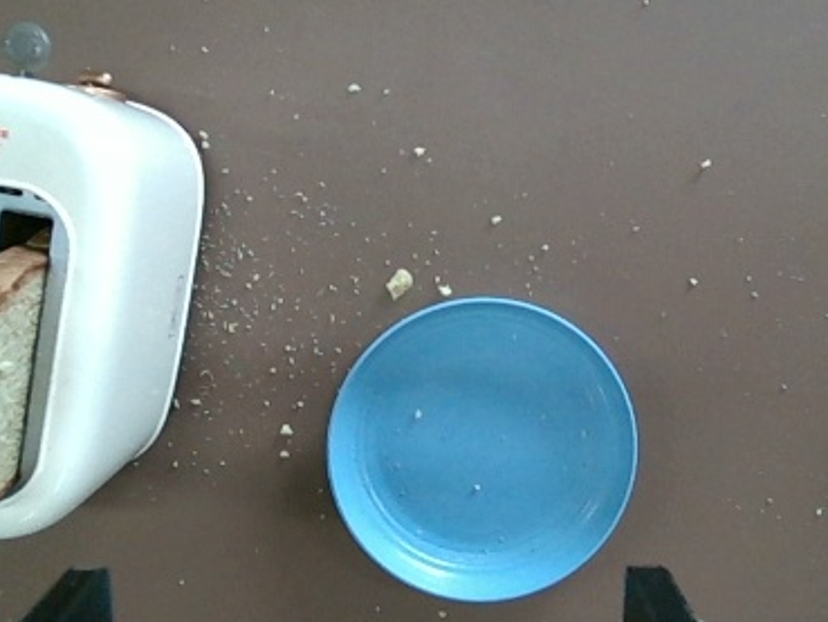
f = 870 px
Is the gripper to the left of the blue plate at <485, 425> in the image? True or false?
True

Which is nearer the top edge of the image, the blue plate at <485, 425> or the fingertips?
The blue plate at <485, 425> is nearer the top of the image than the fingertips.

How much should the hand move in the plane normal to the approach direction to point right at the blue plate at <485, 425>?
Move 4.9 centimetres right and 8.3 centimetres down.

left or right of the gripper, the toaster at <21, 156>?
I'd say left.

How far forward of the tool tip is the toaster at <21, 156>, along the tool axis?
The toaster at <21, 156> is 24.0 centimetres ahead.

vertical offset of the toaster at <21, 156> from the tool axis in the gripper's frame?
You'd move 8.8 centimetres up.

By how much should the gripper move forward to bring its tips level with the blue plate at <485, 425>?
39.9 centimetres along the approach axis.

